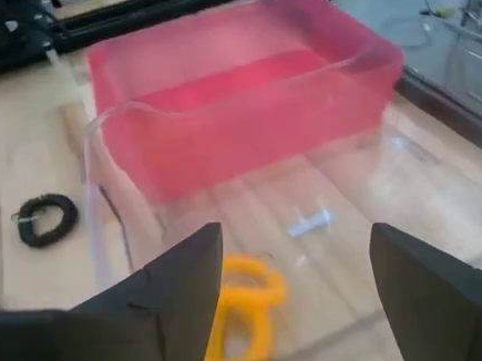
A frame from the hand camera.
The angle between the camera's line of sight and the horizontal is 49°.
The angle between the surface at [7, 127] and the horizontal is 0°.
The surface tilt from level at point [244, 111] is 88°.
